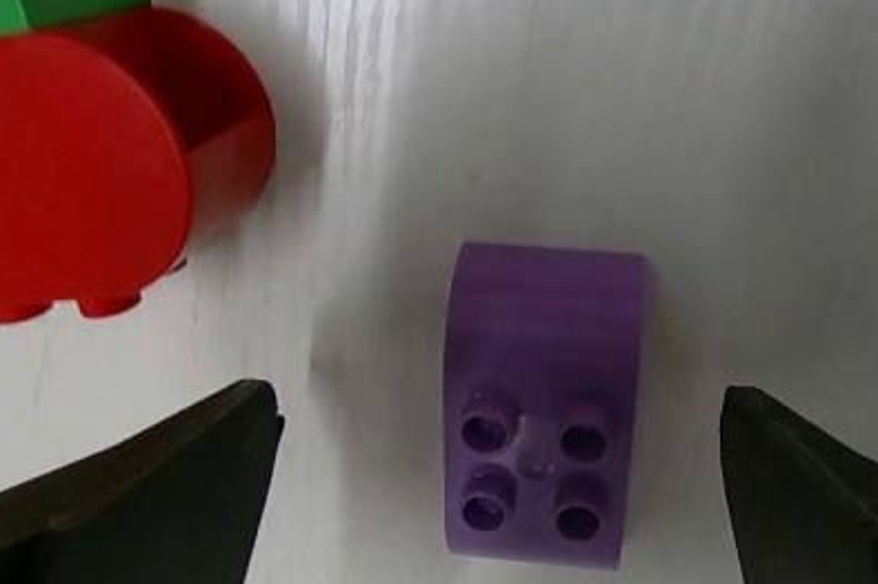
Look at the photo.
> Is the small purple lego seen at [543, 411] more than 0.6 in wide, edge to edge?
yes
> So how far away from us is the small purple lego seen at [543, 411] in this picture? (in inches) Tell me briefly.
5.5 in from the camera.
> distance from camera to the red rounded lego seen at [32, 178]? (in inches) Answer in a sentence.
The depth is 4.8 in.
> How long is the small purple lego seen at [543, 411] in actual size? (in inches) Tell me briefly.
2.2 in, roughly.
